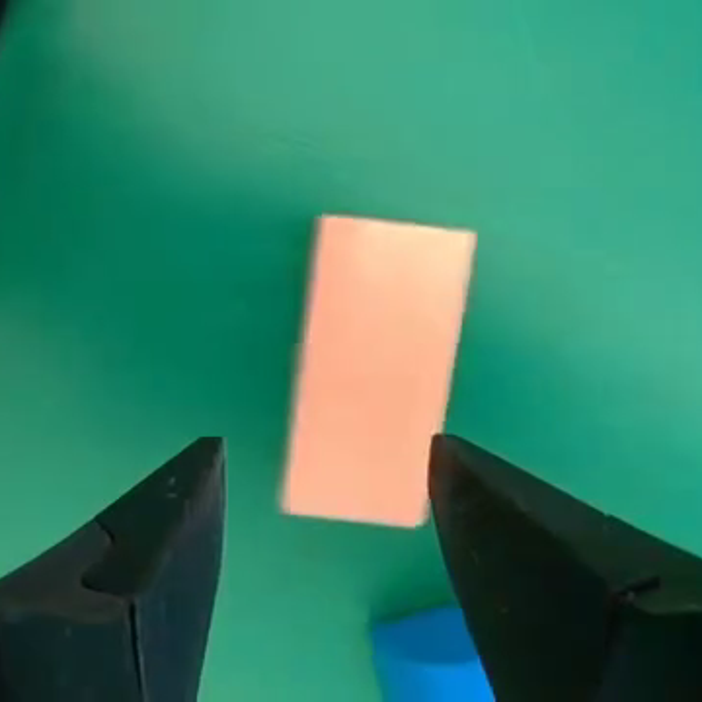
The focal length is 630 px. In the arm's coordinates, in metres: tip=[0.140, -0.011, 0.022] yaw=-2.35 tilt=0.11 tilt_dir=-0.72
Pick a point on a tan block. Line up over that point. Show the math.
Tan block: at (377, 371)
Where the gripper would land: (317, 438)
Gap right in the image ≈ 0.011 m
Gap up in the image ≈ 0.013 m
Image right, in the arm's axes = (cos(yaw), sin(yaw)) = (cos(-2.35), sin(-2.35)) = (-0.703, -0.711)
Image up, in the arm's axes = (-sin(yaw), cos(yaw)) = (0.711, -0.703)
Move = gap right * image right + gap up * image up = 0.011 * (-0.703, -0.711) + 0.013 * (0.711, -0.703) = (0.002, -0.017) m
Goal = tip + move = (0.140, -0.011) + (0.002, -0.017) = (0.142, -0.028) m
Length of the move = sqrt(0.002^2 + (-0.017)^2) = 0.017 m
Already lined up (within 0.02 m)? 0.017 < 0.02, so yes
